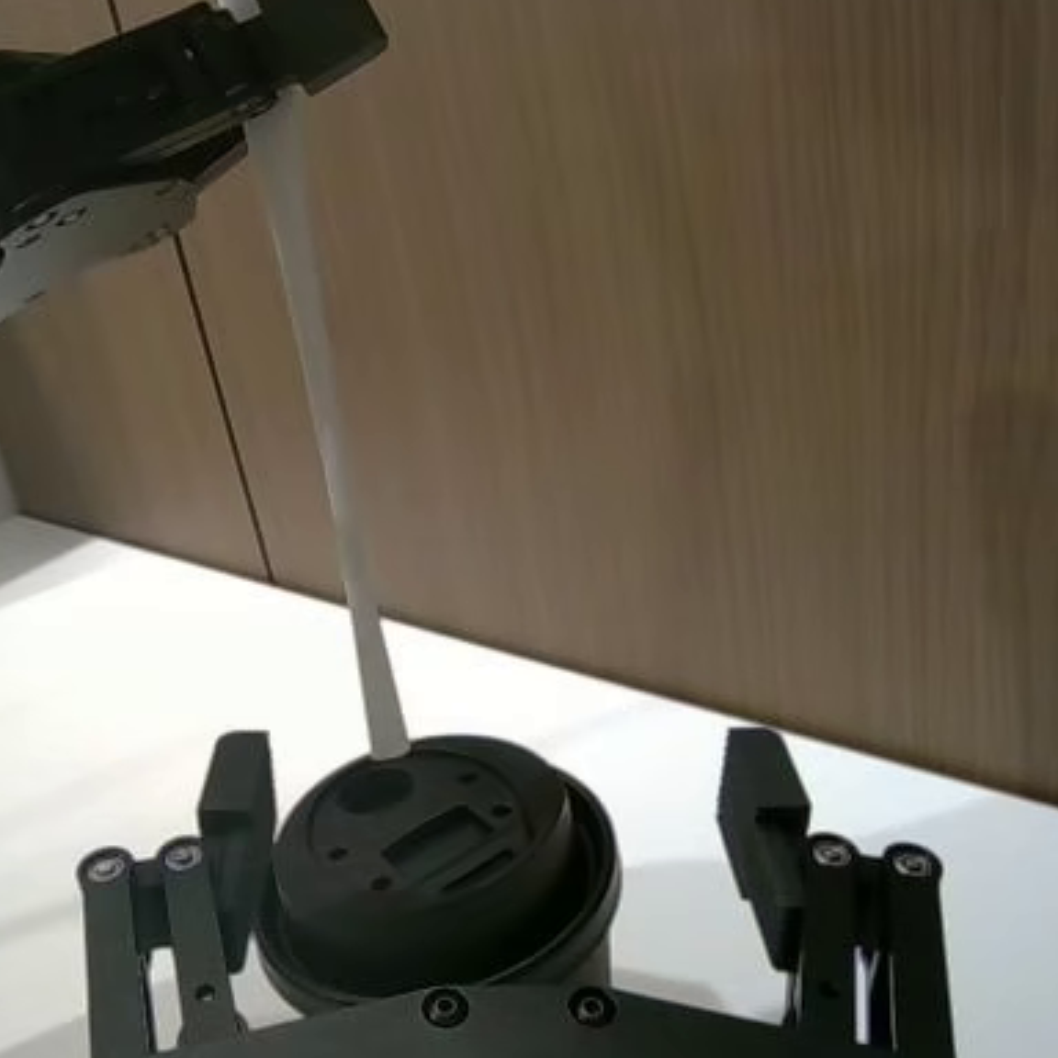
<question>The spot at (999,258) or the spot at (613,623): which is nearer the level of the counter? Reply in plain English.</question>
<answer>The spot at (613,623) is lower.</answer>
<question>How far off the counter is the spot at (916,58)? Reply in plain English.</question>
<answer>It's 0.242 metres up.</answer>
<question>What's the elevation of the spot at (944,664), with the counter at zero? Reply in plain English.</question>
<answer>It's 0.044 metres up.</answer>
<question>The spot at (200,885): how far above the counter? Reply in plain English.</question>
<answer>Its height is 0.192 metres.</answer>
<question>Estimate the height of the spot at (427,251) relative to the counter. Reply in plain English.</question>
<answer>It's 0.195 metres up.</answer>
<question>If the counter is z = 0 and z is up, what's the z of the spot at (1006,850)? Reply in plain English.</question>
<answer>It's 0.000 metres up.</answer>
